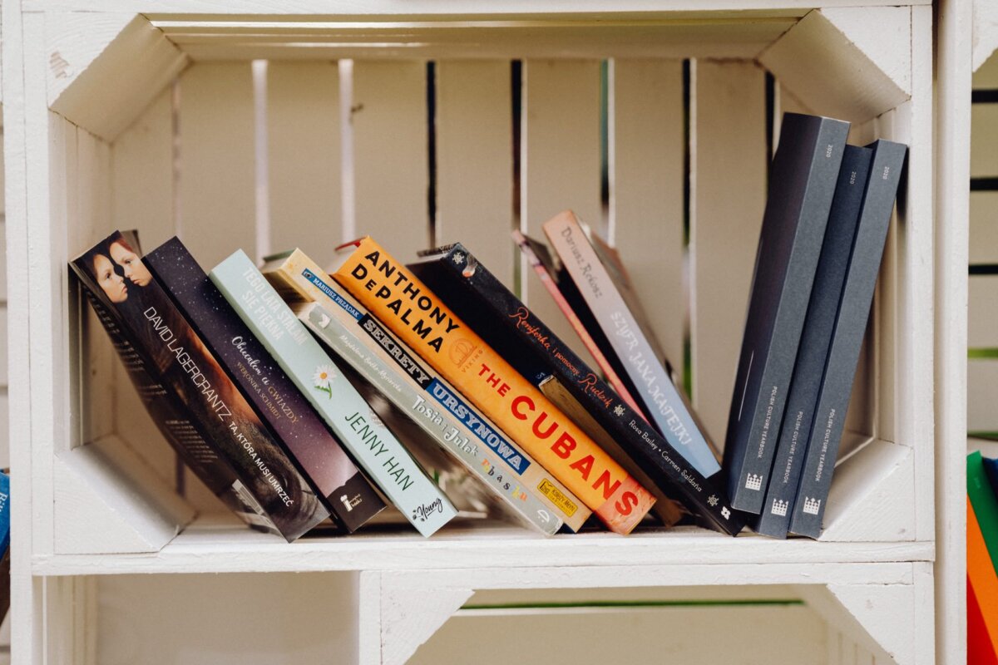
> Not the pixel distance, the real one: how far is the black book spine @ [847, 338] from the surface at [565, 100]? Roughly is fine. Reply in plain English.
Straight line: 12 inches.
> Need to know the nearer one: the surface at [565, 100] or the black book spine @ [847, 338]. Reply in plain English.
The black book spine @ [847, 338] is nearer.
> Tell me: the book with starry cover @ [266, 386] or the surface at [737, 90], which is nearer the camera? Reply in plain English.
It's the book with starry cover @ [266, 386].
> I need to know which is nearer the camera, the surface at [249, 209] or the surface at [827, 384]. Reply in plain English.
Looks like the surface at [827, 384].
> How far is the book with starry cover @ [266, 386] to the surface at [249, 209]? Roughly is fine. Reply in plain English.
approx 8 inches
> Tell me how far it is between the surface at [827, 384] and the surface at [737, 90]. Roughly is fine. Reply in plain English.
Around 11 inches, point to point.
